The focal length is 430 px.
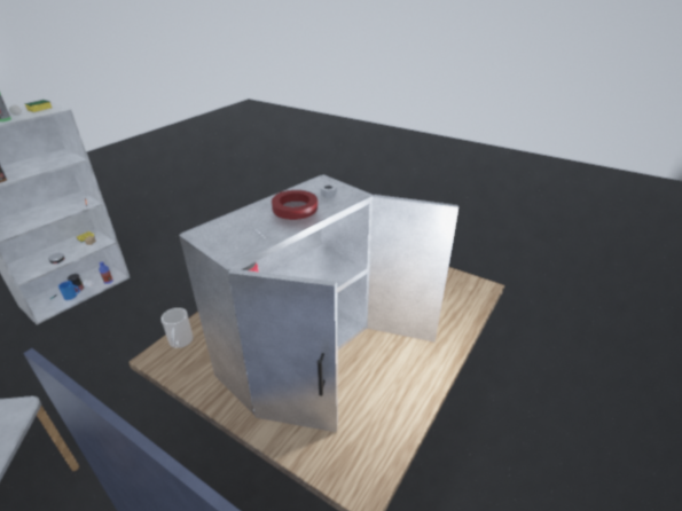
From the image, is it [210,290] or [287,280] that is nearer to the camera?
[287,280]

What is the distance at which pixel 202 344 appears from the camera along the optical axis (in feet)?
4.436

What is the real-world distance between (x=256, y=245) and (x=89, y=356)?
2.031 metres

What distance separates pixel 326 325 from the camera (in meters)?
0.894

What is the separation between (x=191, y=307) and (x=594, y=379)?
237.6 cm

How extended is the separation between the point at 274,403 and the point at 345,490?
10.22 inches

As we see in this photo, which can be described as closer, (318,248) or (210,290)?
(210,290)

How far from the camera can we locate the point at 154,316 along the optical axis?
2.716m

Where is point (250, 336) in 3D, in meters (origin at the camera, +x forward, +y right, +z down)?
(0.958, -0.201, 0.179)

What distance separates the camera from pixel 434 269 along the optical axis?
3.955ft

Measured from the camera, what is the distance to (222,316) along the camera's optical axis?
1.000m

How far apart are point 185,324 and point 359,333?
0.538 metres

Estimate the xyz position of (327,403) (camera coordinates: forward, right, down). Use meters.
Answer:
(1.039, -0.033, 0.356)

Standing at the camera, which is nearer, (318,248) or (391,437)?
(391,437)

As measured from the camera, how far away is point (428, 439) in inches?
79.60

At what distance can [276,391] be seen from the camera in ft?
3.446

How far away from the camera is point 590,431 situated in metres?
2.055
